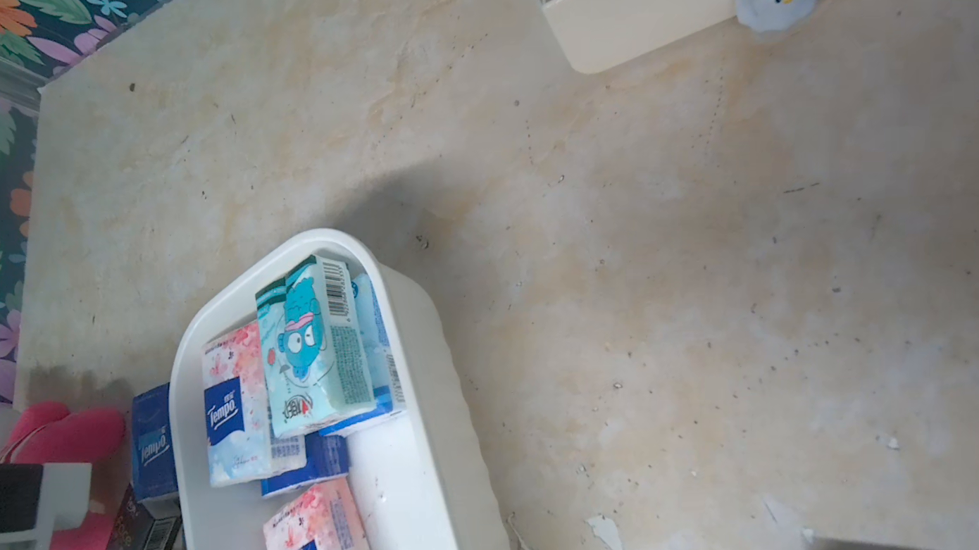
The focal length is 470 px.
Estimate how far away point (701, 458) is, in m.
0.20
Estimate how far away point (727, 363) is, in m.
0.20
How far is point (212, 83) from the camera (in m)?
0.39
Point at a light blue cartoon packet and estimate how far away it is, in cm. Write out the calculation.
Pixel: (318, 379)
Edges: (296, 265), (325, 426)
Size in pixels = √((325 − 296)² + (426 − 265)²) = 164 px
Actual size ≈ 7.5 cm
Depth = focal length × actual size / size in pixels = 470 × 7.5 / 164 = 21.5 cm
